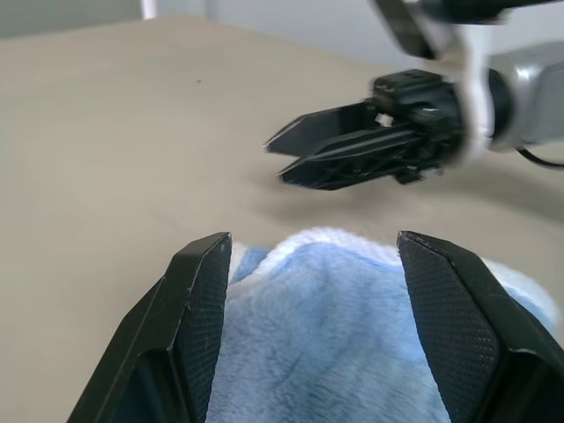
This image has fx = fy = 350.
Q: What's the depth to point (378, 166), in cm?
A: about 18.1 centimetres
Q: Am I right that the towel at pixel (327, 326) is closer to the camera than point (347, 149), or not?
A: yes
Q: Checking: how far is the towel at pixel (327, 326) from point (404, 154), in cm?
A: about 9.8 centimetres
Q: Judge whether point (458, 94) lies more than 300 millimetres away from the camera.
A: no
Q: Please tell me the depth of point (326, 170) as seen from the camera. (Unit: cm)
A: about 17.5 centimetres
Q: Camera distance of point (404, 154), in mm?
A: about 183 millimetres
